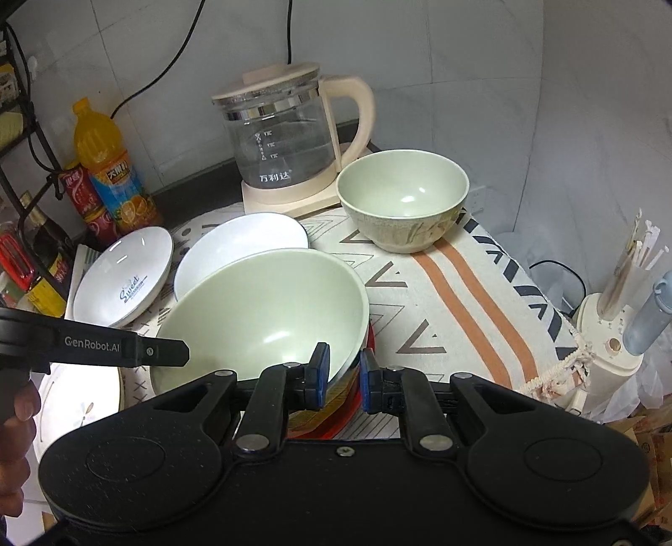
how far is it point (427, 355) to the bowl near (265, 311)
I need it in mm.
The straight-line distance between point (427, 355) and the bowl near (265, 311) is 147 millimeters.
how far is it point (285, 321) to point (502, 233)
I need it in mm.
The straight-line distance between point (285, 321) and point (502, 233) is 932 millimeters.
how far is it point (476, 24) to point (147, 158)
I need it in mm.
The straight-line distance between point (476, 24) and point (147, 158) is 711 millimeters.
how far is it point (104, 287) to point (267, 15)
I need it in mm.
The straight-line distance between point (104, 287) and point (267, 15) is 503 millimeters.
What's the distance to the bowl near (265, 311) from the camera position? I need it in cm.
Along the camera's viewing axis, the bowl near (265, 311) is 22.4 centimeters out.
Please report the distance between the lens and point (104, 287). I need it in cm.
Point (104, 287) lies at roughly 38.4 centimeters from the camera.
